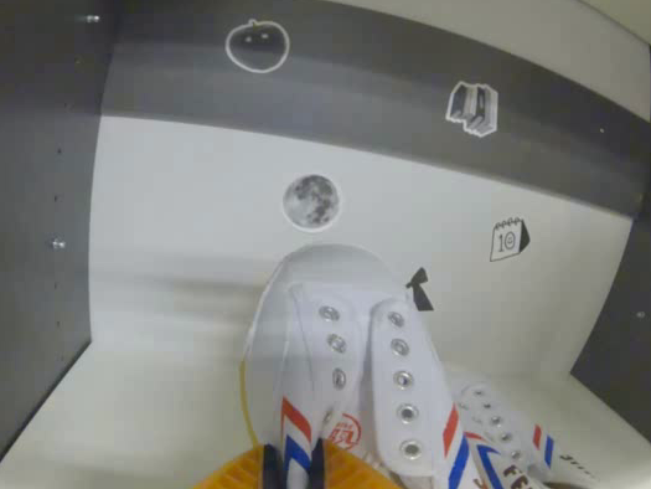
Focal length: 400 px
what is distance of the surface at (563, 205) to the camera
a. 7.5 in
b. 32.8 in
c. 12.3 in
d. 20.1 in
d.
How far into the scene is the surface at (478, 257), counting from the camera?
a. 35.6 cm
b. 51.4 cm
b.
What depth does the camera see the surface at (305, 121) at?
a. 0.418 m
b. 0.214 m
a.
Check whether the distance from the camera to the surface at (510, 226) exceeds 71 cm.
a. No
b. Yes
a.
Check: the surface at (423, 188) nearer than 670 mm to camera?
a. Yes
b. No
a.
